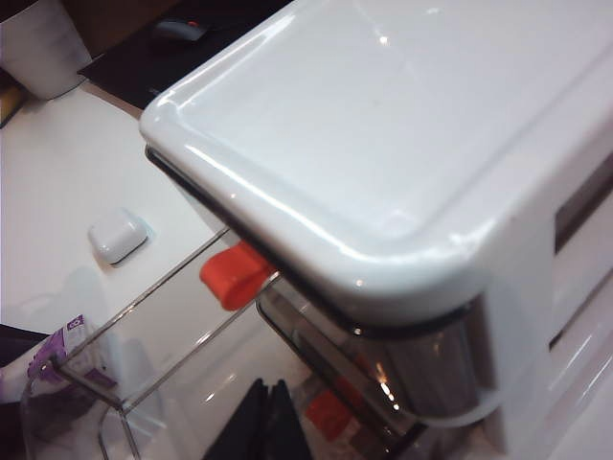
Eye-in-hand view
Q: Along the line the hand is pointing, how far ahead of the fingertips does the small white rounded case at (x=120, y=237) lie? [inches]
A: ~9.7 inches
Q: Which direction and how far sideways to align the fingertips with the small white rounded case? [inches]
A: 6.2 inches to the left
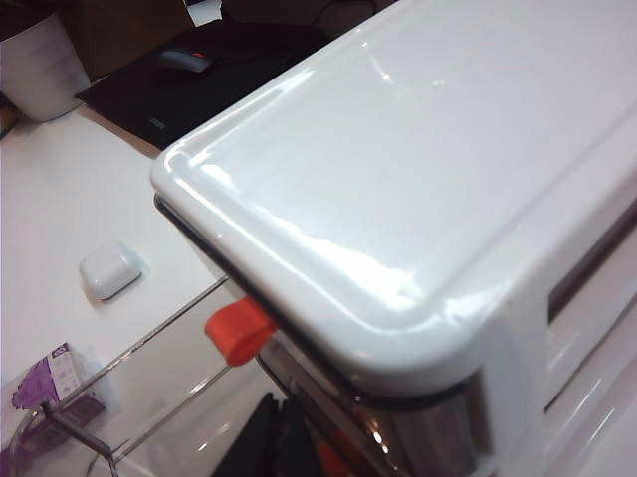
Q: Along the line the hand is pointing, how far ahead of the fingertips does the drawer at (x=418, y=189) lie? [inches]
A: ~1.5 inches
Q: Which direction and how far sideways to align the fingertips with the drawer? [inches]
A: 1.2 inches to the right
